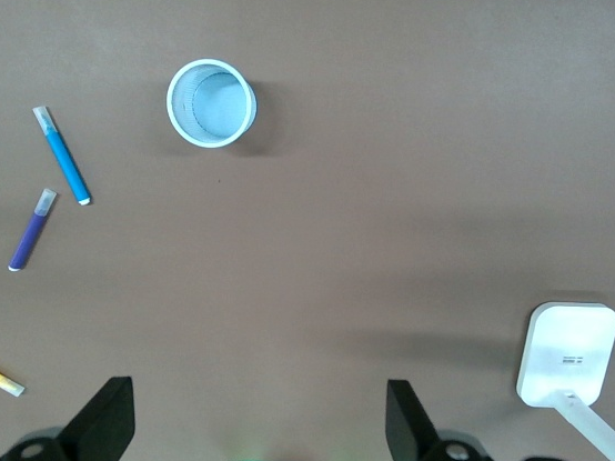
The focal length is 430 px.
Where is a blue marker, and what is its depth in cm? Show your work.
Position in the image: (48, 126)
Opposite edges: (38, 106), (86, 204)
Size in the image = sqrt((86 - 38)^2 + (204 - 106)^2) = 109 px
Real size: about 13.5 cm
Distance from the camera = focal length * real size / size in the image = 430 * 13.5 / 109 = 53.3 cm
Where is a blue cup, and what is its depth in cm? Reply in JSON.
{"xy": [210, 98], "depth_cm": 53.7}
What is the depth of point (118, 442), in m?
0.14
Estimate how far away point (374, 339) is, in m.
0.63
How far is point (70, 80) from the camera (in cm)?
53.8
